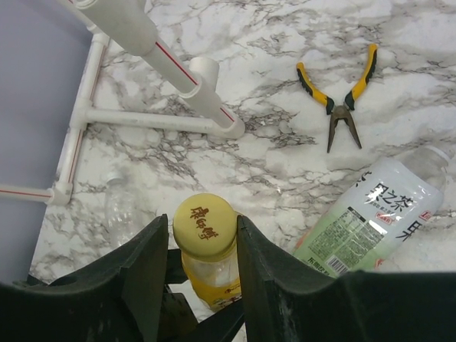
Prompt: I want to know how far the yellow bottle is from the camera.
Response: It's roughly 142 mm from the lens.

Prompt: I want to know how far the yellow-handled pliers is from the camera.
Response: It's roughly 425 mm from the lens.

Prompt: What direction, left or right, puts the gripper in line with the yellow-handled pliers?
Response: Confirmed: right.

